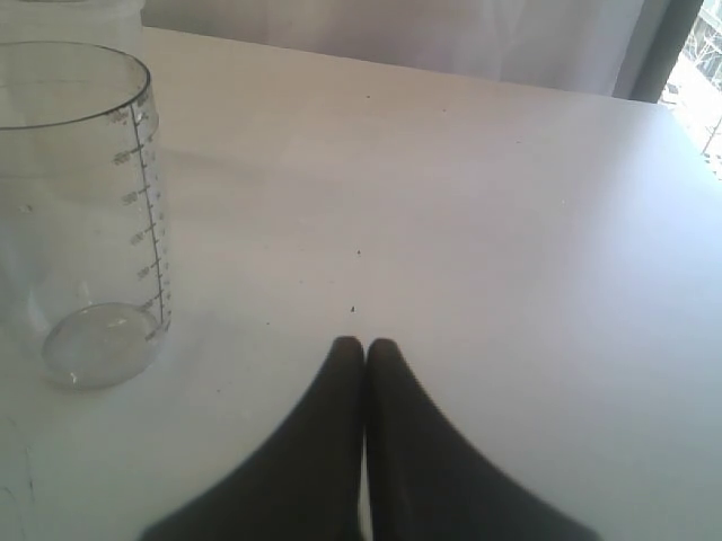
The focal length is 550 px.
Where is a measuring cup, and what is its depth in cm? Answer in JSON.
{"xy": [84, 248], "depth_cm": 21.5}
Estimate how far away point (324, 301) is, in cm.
31.7
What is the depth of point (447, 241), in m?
0.379
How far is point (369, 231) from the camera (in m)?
0.380
